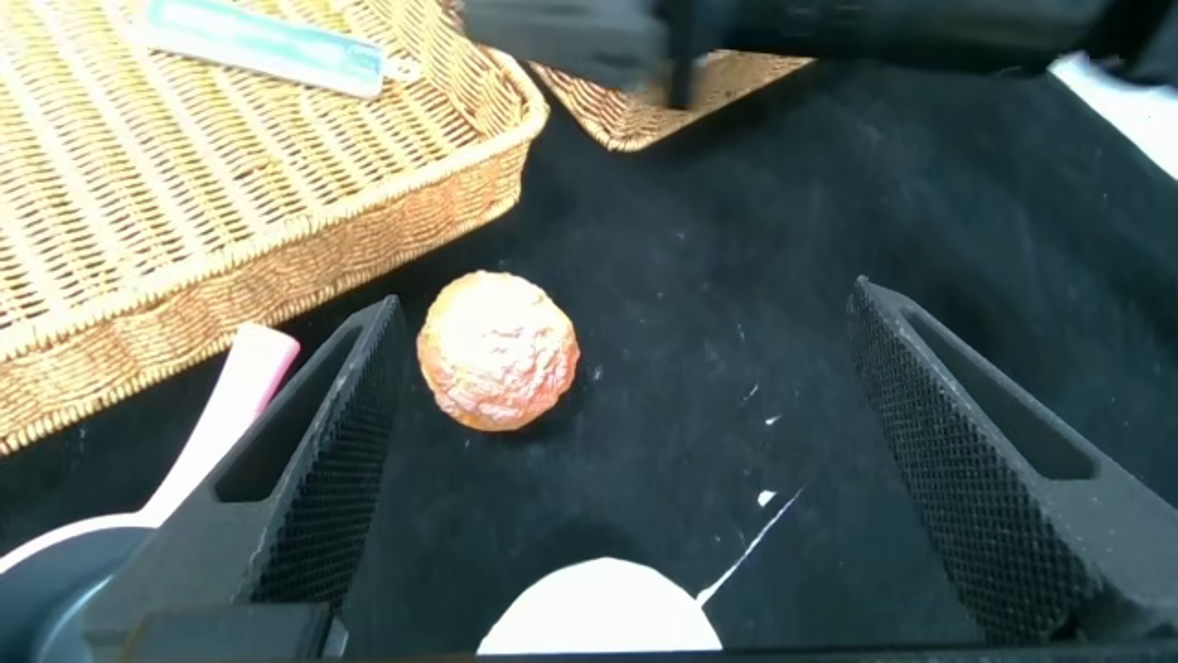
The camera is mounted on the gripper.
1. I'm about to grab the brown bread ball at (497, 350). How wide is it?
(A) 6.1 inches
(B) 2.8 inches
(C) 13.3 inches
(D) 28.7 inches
(B) 2.8 inches
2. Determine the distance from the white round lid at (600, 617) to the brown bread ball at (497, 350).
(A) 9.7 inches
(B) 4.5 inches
(B) 4.5 inches
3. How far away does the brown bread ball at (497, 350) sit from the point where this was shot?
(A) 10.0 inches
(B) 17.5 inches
(A) 10.0 inches
